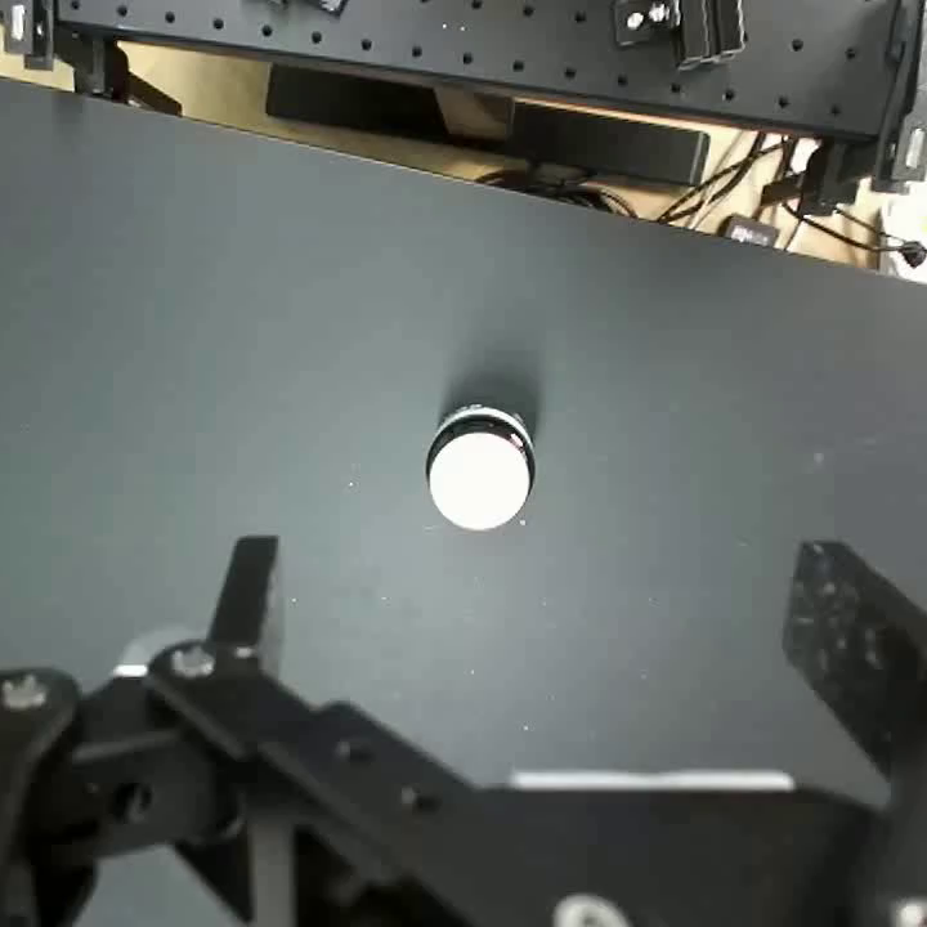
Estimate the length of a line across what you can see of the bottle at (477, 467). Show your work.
Physical size ≈ 6.0 cm
Edges: (428, 457), (533, 480)
Size in the image = √((533 - 428)² + (480 - 457)²) = 107 px
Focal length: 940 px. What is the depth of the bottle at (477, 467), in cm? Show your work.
Depth = focal length × physical size / size in the image = 940 × 6.0 / 107 = 52.7 cm
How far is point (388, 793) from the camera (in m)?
0.086
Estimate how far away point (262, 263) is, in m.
0.630
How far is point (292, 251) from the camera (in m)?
0.626
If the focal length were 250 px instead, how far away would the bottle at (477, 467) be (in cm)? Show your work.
Depth = focal length × physical size / size in the image = 250 × 6.0 / 107 = 14.0 cm
